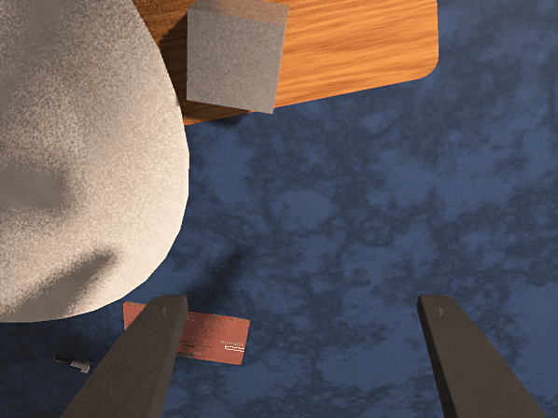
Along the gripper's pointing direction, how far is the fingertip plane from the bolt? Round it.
10 centimeters
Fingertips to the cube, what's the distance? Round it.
9 centimeters
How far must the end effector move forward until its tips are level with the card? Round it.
11 centimeters
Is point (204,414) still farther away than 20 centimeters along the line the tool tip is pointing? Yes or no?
No
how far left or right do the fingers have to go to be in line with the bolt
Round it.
17 centimeters left
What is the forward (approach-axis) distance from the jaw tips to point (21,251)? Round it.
10 centimeters
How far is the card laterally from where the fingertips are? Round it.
7 centimeters left
